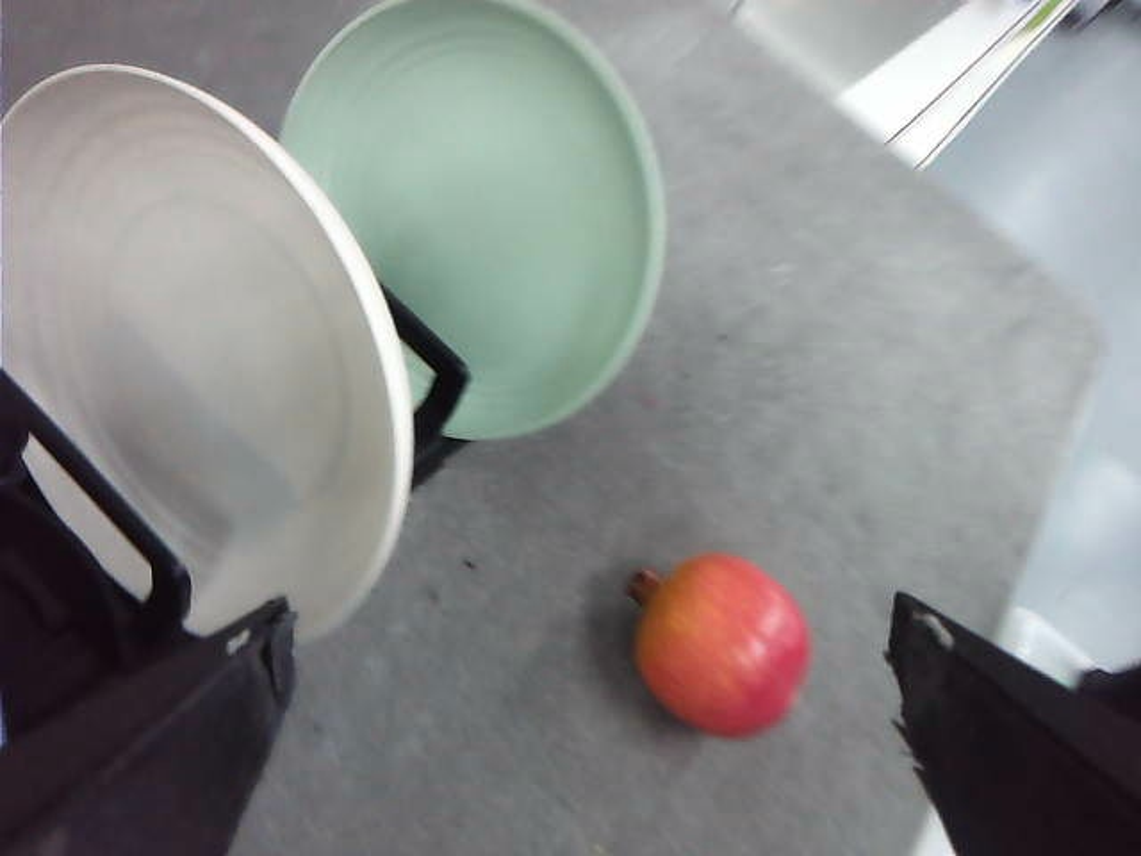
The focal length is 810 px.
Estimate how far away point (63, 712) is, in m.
0.301
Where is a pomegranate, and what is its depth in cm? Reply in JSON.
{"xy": [722, 646], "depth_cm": 35.5}
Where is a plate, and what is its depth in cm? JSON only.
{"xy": [200, 325], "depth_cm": 30.7}
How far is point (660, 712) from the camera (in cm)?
40.0
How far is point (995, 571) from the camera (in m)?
0.535
